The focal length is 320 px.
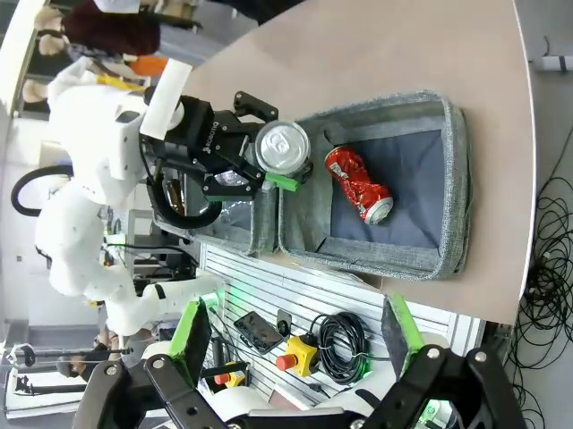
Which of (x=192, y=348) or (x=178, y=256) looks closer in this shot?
(x=192, y=348)

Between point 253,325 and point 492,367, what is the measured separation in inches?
30.97

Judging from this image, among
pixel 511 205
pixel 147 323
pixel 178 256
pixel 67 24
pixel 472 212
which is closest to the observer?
pixel 511 205

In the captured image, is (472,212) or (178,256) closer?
(472,212)

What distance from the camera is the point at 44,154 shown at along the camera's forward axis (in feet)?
14.613

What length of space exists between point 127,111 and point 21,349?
241.9 cm

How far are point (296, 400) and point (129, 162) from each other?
0.687 meters

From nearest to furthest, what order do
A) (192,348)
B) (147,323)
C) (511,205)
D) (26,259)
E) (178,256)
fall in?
(192,348)
(511,205)
(147,323)
(178,256)
(26,259)

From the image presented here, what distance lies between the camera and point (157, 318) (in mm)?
1016

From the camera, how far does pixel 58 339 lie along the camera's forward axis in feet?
14.316

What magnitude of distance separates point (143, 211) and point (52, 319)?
4008 mm

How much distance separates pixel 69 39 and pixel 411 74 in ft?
6.822

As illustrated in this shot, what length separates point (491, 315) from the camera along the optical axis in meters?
0.336

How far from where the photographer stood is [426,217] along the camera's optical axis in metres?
0.408

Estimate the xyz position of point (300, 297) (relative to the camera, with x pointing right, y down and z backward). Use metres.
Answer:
(0.035, 0.193, -0.796)

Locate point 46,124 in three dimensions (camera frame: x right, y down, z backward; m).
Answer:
(-4.319, -1.725, -4.486)

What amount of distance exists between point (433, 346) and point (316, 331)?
2.287ft

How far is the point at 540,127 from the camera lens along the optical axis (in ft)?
2.825

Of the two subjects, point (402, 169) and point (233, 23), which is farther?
point (233, 23)

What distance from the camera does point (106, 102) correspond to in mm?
303

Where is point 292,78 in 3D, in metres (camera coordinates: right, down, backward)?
(0.013, -0.307, -0.650)

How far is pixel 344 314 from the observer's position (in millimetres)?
671

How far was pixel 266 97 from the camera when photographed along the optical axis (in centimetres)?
71.9
